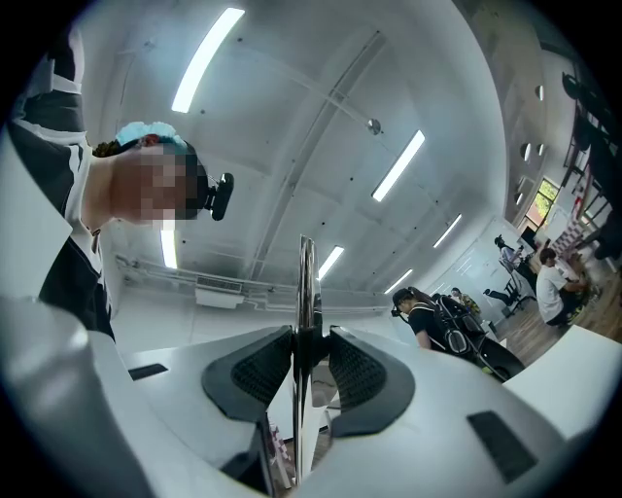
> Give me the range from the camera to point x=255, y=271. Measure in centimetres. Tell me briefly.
Point x=255, y=271 is at a depth of 302.8cm.
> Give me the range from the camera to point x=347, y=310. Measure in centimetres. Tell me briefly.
Point x=347, y=310 is at a depth of 422.7cm.
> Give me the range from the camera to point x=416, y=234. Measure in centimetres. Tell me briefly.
Point x=416, y=234 is at a depth of 396.6cm.
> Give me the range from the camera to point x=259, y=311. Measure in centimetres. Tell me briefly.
Point x=259, y=311 is at a depth of 339.3cm.
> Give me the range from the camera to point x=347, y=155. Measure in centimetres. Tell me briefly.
Point x=347, y=155 is at a depth of 211.3cm.
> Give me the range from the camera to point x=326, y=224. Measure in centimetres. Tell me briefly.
Point x=326, y=224 is at a depth of 298.2cm.
